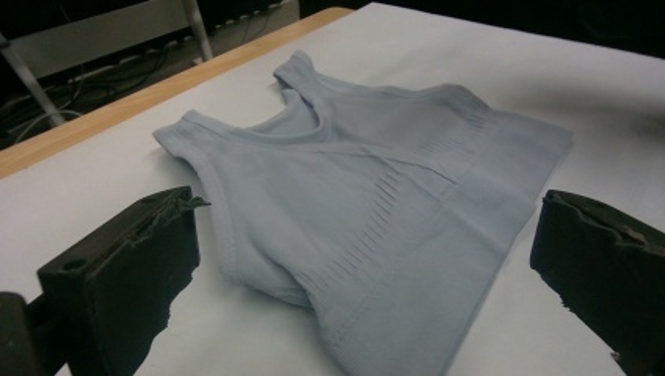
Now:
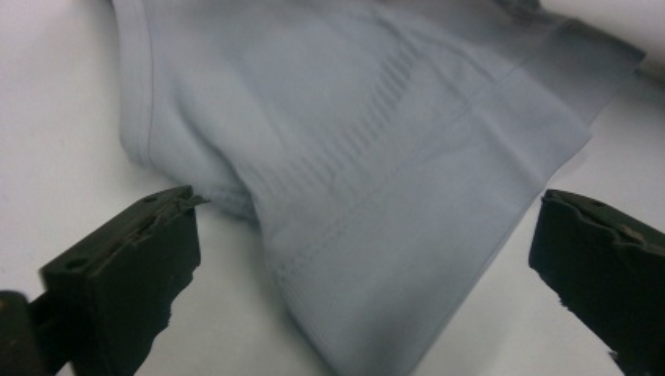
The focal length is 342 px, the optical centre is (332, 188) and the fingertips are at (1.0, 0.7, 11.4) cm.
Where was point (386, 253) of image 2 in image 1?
[400, 317]
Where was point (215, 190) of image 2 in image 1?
[281, 291]
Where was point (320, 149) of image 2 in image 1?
[344, 252]
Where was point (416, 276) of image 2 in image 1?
[424, 331]
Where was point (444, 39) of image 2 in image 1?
[414, 161]
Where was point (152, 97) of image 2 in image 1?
[235, 237]
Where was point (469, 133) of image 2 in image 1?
[444, 223]
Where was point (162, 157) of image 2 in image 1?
[245, 275]
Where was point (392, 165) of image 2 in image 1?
[394, 255]
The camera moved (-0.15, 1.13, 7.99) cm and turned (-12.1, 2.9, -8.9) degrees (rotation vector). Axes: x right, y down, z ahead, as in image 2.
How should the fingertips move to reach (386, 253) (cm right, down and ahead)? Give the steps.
In image 1: (400, 317)
Lens distortion: small
Corrected for the turn = (400, 317) rotated by (12.1, -2.9, 8.9) degrees = (365, 246)
Disparity in x = 365 − 386 = -21 px
Pixels from centre = 365 − 332 = 33 px
Depth = (focal length × move right − pixels from centre × move ahead) ÷ disparity = (342 × (-0.15) − 33 × 7.99) ÷ (-21) = (-51.3 − 263.67) ÷ (-21) = -314.97 ÷ (-21) = 15.0 cm
Right of the camera = (x − centre x) × depth ÷ focal length = (386 − 332) × 15.0 ÷ 342 = 2.4 cm
Down from the camera = (y − centre y) × depth ÷ focal length = (253 − 188) × 15.0 ÷ 342 = 2.9 cm
Offset = (right, down, depth) − fingertips = (2.4, 2.9, 15.0) − (1.0, 0.7, 11.4) = (1.4, 2.2, 3.6) cm
Between the fingers? no
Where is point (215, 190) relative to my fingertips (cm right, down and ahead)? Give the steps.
In image 1: (281, 291)
Lens distortion: small
Corrected for the turn = (281, 291) rotated by (12.1, -2.9, 8.9) degrees = (256, 207)
Disparity in x = 256 − 215 = 41 px
Pixels from centre = 256 − 332 = -76 px
Depth = (focal length × move right − pixels from centre × move ahead) ÷ disparity = (342 × (-0.15) − (-76) × 7.99) ÷ 41 = (-51.3 − (-607.24)) ÷ 41 = 555.94 ÷ 41 = 13.6 cm
Right of the camera = (x − centre x) × depth ÷ focal length = (215 − 332) × 13.6 ÷ 342 = -4.7 cm
Down from the camera = (y − centre y) × depth ÷ focal length = (190 − 188) × 13.6 ÷ 342 = 0.1 cm
Offset = (right, down, depth) − fingertips = (-4.7, 0.1, 13.6) − (1.0, 0.7, 11.4) = (-5.7, -0.6, 2.2) cm
Between the fingers? no
